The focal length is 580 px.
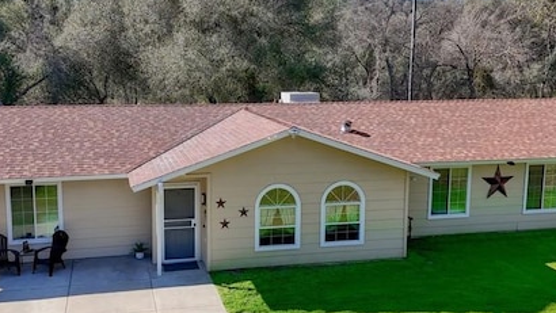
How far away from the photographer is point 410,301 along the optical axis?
11.5 metres

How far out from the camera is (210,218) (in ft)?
41.3

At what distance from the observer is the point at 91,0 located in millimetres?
32594

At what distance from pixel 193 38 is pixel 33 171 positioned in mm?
16596

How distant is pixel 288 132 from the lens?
40.5ft

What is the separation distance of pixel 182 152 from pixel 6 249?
4.47 m

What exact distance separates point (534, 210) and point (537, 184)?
0.72 metres

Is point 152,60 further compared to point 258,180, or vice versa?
point 152,60

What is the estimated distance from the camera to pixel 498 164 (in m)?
15.8

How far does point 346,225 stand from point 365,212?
54cm

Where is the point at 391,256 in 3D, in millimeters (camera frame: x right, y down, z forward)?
(2684, 2388, 13921)

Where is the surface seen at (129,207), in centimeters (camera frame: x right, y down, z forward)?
(-354, 123, 1363)

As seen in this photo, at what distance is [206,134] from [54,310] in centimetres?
603

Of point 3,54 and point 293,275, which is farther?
point 3,54

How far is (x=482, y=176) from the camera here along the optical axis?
1581 centimetres

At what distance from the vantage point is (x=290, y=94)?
19755mm

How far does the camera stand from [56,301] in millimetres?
11030

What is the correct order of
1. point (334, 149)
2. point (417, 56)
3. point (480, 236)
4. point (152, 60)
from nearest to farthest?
1. point (334, 149)
2. point (480, 236)
3. point (152, 60)
4. point (417, 56)

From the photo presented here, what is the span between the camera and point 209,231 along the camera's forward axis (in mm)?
12617

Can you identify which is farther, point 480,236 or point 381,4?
point 381,4

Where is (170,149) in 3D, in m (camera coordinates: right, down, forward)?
(-2.70, -0.17, 14.36)

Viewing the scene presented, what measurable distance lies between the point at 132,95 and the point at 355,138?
20.6m

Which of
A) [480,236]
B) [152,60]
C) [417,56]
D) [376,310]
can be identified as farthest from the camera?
[417,56]
